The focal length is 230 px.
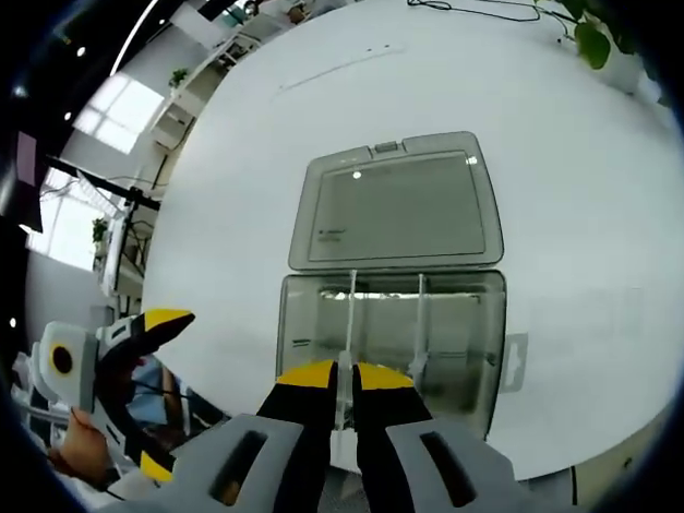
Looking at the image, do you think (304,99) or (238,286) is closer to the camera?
(238,286)

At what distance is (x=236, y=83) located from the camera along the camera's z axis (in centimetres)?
56.6

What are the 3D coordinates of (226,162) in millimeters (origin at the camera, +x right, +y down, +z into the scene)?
(-223, -183, 379)

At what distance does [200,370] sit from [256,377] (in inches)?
5.56

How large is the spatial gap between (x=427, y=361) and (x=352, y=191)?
0.154 metres

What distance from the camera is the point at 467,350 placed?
0.144 meters

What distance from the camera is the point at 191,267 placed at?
0.346m

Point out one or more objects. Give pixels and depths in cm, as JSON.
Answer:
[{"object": "box", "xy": [491, 353], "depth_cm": 13.4}]

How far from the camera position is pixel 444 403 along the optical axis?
0.140 m

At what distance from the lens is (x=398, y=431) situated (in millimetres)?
52

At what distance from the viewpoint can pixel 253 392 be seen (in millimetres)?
225

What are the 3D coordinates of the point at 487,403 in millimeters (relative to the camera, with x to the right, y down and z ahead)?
(111, 112, 124)

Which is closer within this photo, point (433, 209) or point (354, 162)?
point (433, 209)

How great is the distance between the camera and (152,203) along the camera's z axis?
0.652 meters

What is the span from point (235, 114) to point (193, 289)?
0.426m

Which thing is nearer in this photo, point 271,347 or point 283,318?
point 283,318

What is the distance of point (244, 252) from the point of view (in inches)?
11.04
